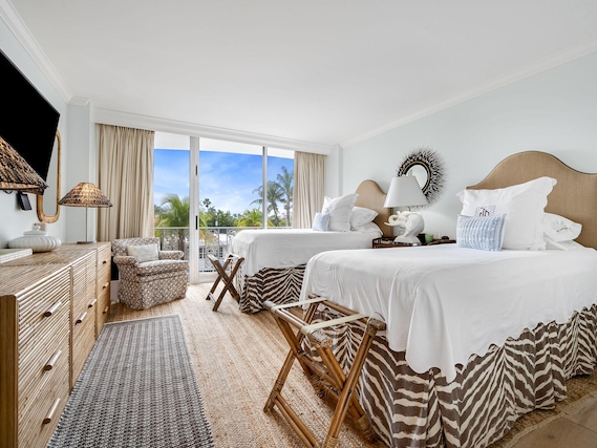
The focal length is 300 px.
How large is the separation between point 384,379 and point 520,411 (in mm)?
795

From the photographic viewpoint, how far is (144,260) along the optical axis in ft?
12.3

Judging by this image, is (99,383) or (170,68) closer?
(99,383)

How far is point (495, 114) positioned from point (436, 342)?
2.73 metres

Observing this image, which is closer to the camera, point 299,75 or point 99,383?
point 99,383

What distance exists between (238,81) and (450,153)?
8.08 feet

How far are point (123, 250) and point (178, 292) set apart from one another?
0.85 metres

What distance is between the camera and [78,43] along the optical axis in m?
2.45

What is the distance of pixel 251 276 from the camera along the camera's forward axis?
340cm

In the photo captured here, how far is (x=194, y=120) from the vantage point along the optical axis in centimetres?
425

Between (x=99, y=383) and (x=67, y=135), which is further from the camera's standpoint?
(x=67, y=135)

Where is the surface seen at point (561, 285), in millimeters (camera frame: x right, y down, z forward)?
(1557, 365, 1732)

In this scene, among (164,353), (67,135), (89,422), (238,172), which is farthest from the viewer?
(238,172)

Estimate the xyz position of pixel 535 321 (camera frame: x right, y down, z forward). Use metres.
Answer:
(1.28, 0.53, 1.59)

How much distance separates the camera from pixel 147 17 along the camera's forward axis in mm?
2109

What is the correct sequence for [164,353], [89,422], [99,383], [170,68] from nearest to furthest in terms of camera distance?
[89,422] → [99,383] → [164,353] → [170,68]

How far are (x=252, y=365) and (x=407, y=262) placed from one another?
1379 millimetres

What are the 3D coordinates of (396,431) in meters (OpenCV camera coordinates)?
(0.43, 0.91, 1.30)

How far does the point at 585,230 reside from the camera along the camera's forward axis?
2275mm

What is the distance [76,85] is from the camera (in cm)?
323

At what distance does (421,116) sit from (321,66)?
5.61 feet

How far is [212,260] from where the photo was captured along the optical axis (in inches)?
145

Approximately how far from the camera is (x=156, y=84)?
3.14 meters
